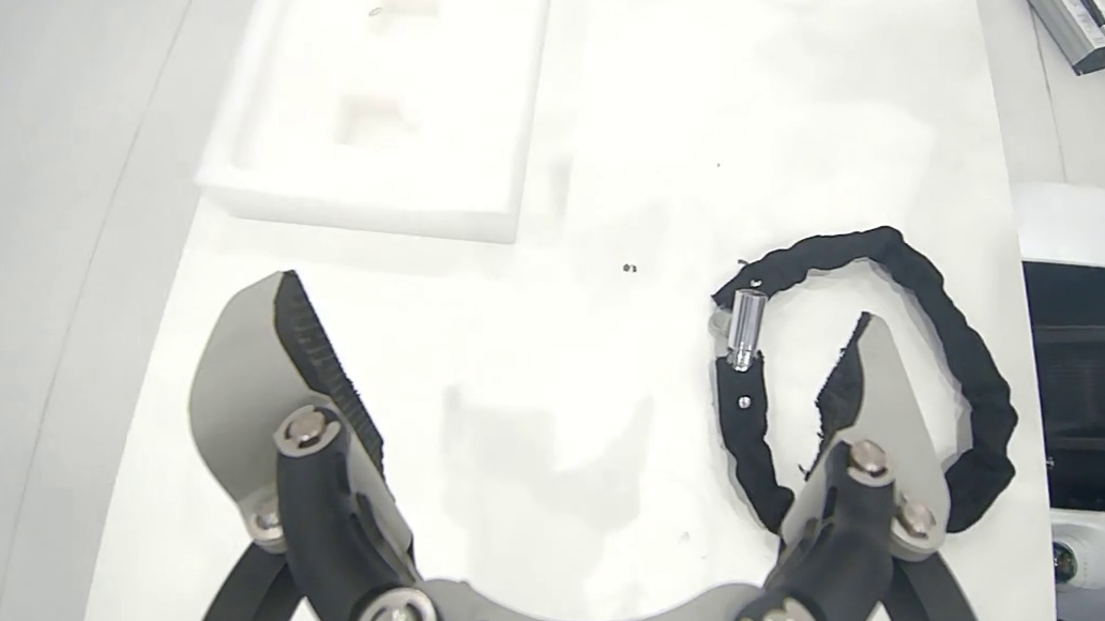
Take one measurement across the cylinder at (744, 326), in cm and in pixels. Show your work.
Physical size ≈ 5.0 cm
Edge pixels: (737, 371), (751, 290)
Apparent size = √((751 - 737)² + (371 - 290)²) = 82 px
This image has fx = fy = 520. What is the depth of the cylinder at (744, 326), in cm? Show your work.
Depth = focal length × physical size / apparent size = 520 × 5.0 / 82 = 31.7 cm
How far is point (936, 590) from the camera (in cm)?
7.4
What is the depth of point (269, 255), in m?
0.34
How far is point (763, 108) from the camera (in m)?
0.39
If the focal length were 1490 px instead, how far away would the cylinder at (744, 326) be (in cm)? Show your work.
Depth = focal length × physical size / apparent size = 1490 × 5.0 / 82 = 90.9 cm
